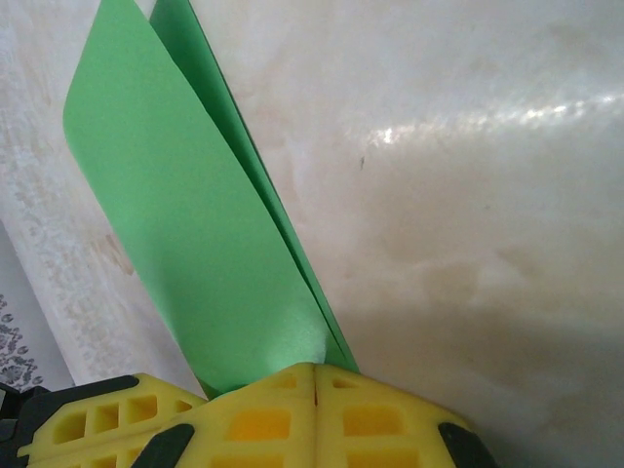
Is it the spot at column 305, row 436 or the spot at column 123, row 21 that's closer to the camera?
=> The spot at column 305, row 436 and the spot at column 123, row 21 differ in depth, and the closer of them is the spot at column 305, row 436.
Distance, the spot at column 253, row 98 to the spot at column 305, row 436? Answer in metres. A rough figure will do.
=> The actual distance between the spot at column 253, row 98 and the spot at column 305, row 436 is close to 0.06m.
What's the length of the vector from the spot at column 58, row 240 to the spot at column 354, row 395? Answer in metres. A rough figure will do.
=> The distance from the spot at column 58, row 240 to the spot at column 354, row 395 is 0.29m.
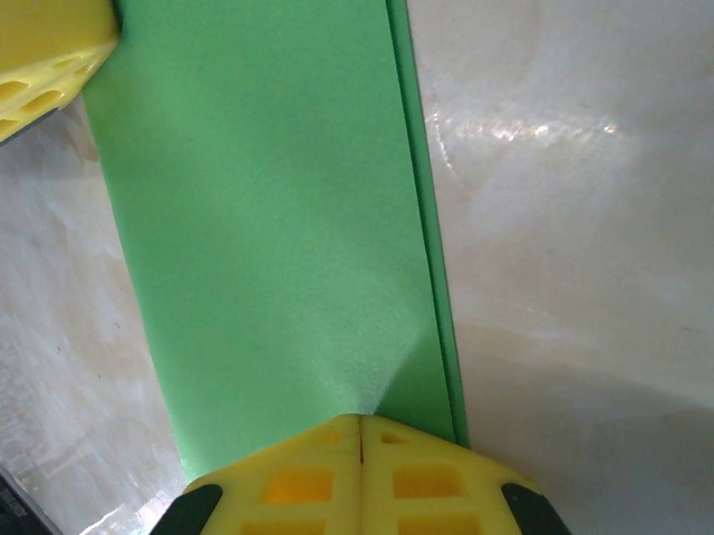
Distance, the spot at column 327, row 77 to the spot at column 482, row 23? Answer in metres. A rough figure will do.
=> The actual distance between the spot at column 327, row 77 and the spot at column 482, row 23 is close to 0.03m.
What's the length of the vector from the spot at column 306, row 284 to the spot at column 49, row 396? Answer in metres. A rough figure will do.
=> The distance from the spot at column 306, row 284 to the spot at column 49, row 396 is 0.21m.
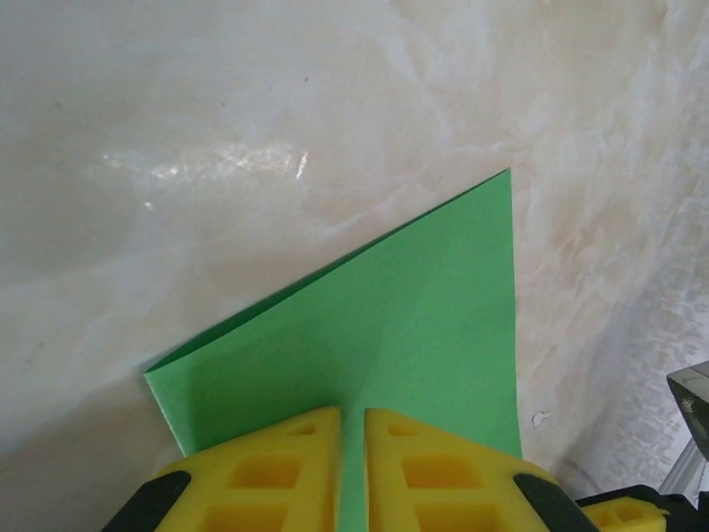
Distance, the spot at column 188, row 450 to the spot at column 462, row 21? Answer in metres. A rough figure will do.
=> The actual distance between the spot at column 188, row 450 and the spot at column 462, row 21 is close to 0.10m.
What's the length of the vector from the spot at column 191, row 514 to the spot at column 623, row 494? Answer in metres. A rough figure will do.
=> The distance from the spot at column 191, row 514 to the spot at column 623, row 494 is 0.22m.
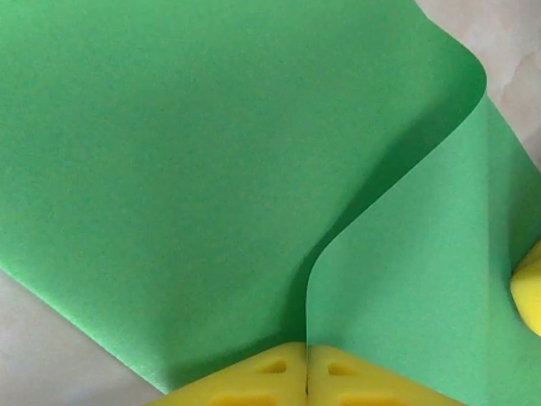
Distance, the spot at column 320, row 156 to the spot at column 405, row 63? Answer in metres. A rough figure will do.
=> The actual distance between the spot at column 320, row 156 and the spot at column 405, row 63 is close to 0.03m.
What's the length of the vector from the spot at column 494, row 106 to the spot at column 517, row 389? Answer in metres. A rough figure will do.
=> The distance from the spot at column 494, row 106 to the spot at column 517, row 389 is 0.07m.
